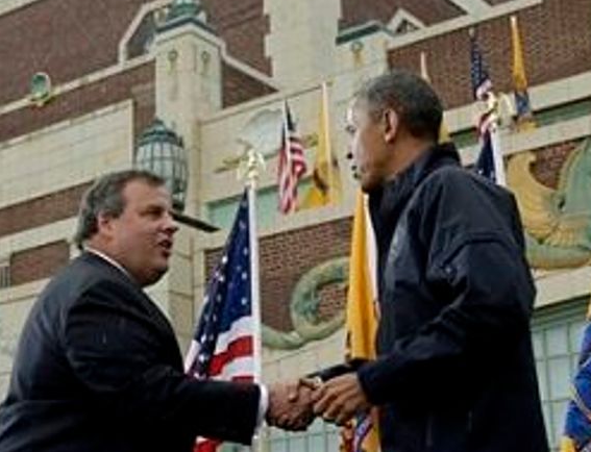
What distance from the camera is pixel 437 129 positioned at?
149 inches

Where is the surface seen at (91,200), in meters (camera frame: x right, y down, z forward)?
(-0.65, -0.08, 4.38)

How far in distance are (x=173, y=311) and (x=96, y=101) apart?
271 inches

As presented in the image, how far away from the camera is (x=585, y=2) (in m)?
17.9

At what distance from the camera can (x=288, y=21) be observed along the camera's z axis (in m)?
23.8

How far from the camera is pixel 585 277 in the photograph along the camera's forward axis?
1384 cm

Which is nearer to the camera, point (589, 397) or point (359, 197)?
point (589, 397)

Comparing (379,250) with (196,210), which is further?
(196,210)

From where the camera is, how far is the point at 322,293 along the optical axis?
15.6 meters

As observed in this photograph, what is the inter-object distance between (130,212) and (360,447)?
6.83 m

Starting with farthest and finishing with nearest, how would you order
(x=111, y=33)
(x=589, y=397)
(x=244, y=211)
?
(x=111, y=33) → (x=244, y=211) → (x=589, y=397)

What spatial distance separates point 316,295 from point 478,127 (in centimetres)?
261

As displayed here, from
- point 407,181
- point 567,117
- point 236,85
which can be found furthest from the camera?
point 236,85

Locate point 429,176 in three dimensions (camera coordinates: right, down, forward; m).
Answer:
(0.34, -0.13, 3.53)

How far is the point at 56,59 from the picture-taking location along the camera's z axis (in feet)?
91.3

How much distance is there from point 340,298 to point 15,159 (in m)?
9.29

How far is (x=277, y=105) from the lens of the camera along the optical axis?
62.6 ft

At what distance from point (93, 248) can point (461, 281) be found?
1487mm

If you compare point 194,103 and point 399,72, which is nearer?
point 399,72

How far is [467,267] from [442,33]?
631 inches

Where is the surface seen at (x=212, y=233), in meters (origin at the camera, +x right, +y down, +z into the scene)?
(-1.02, 0.10, 16.96)

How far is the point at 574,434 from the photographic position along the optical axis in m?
9.99

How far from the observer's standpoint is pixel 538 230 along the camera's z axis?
47.0ft
